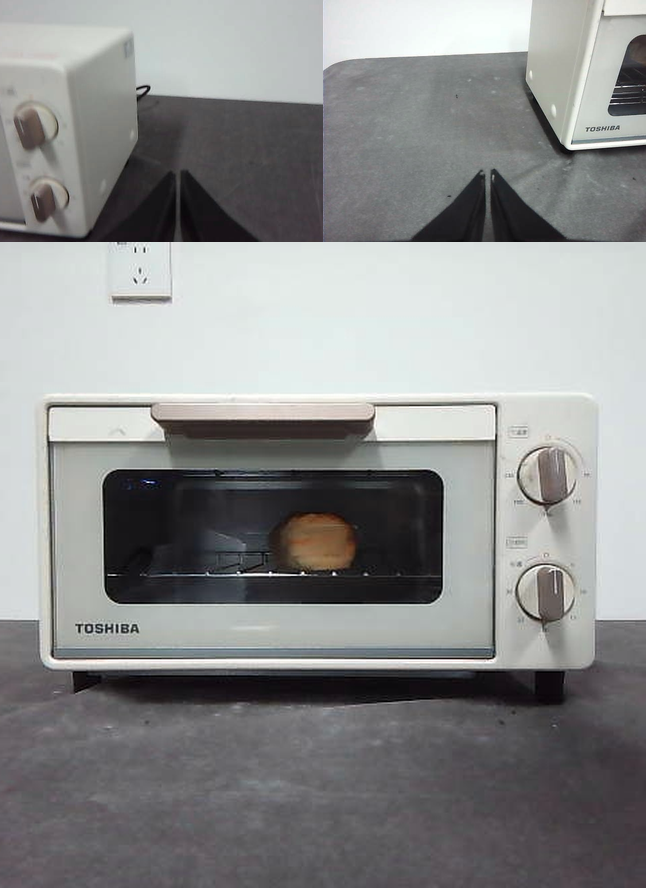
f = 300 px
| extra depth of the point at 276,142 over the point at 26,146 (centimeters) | 29.4 |
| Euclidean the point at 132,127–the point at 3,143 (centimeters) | 19.1 |
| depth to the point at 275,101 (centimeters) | 72.6 |
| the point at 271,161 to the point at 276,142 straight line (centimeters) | 6.8 |
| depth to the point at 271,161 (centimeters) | 48.3 |
